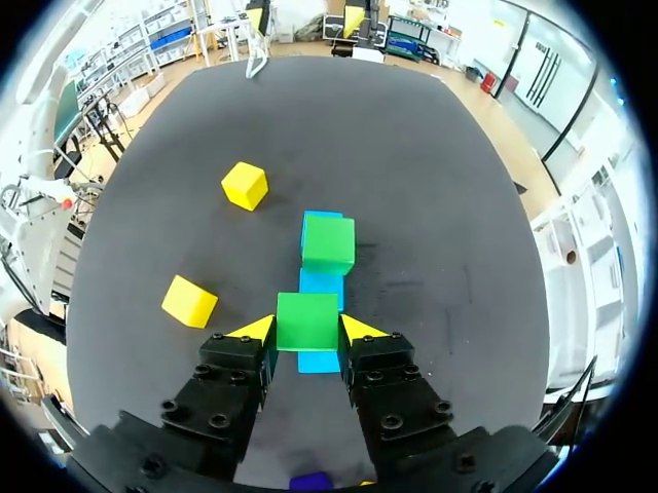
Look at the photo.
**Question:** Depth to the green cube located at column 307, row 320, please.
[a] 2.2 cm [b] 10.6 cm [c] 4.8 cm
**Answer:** [b] 10.6 cm

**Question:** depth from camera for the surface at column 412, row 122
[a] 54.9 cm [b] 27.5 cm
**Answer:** [b] 27.5 cm

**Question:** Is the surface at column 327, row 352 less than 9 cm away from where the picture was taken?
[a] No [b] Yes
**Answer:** [a] No

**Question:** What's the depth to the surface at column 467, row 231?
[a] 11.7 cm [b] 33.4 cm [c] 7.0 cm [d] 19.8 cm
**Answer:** [d] 19.8 cm

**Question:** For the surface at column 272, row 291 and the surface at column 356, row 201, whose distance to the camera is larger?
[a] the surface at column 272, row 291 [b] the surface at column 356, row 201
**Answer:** [b] the surface at column 356, row 201

